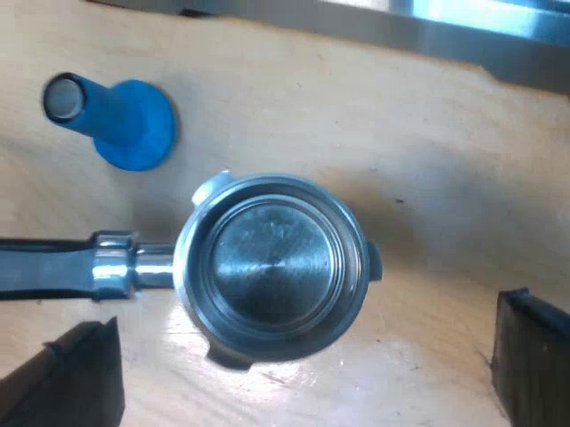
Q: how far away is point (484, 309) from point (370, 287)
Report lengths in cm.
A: 5.6
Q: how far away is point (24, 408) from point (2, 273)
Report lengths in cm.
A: 13.6
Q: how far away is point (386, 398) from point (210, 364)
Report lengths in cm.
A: 9.8
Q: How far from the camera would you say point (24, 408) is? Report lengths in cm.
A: 7.1
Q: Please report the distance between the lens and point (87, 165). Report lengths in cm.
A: 32.7
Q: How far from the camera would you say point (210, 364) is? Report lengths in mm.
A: 306
